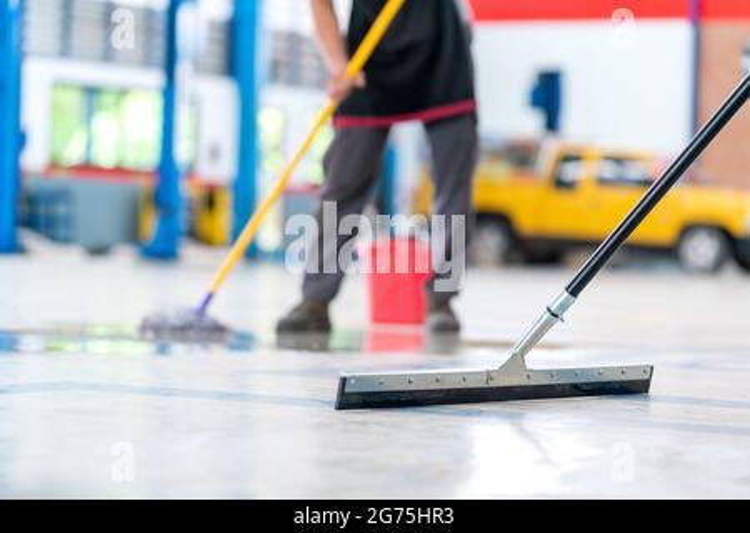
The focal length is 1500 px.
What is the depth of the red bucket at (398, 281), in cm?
513.7
